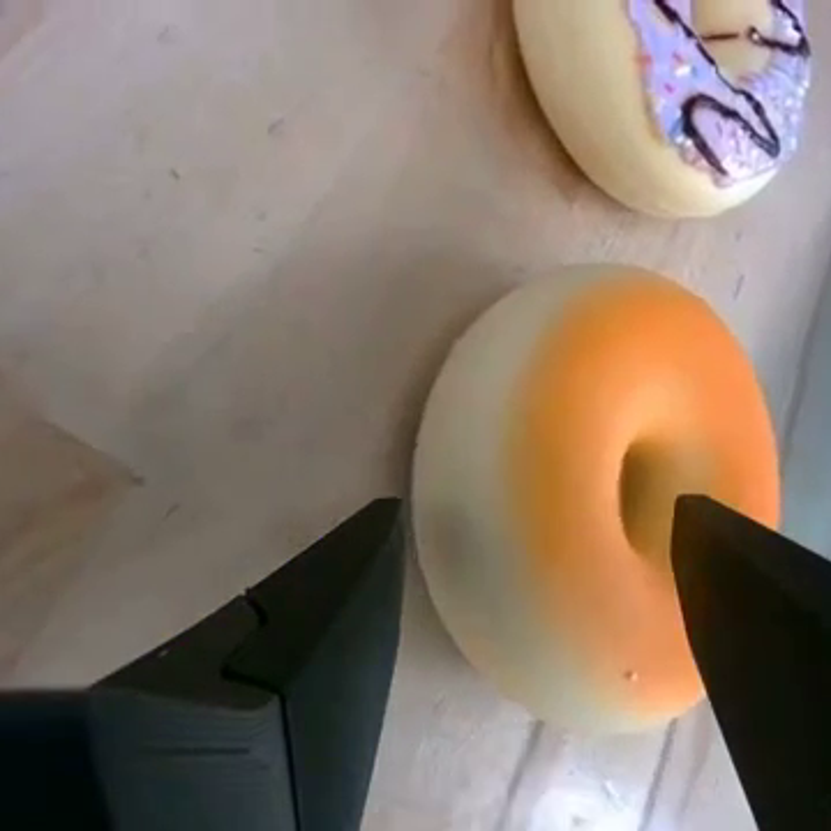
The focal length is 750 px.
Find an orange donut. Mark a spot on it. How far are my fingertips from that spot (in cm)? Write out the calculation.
Where the fingertips would meet: pixel (558, 537), depth ≈ 10.9 cm
Orange donut: pixel (594, 416), depth ≈ 11.9 cm
Ahead = object depth - fingertip depth = 11.9 - 10.9 = 1.0 cm
Right of the fingertips ≈ 0.7 cm
Down from the fingertips ≈ -1.7 cm
Total distance = sqrt(ahead^2 + right^2 + down^2) = sqrt(1.0^2 + 0.7^2 + (-1.7)^2) = 2.1 cm
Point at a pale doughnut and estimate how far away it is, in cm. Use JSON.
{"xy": [599, 45], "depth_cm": 13.5}
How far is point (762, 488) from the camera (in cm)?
14.9
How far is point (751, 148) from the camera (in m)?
0.154
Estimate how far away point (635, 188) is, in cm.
15.2
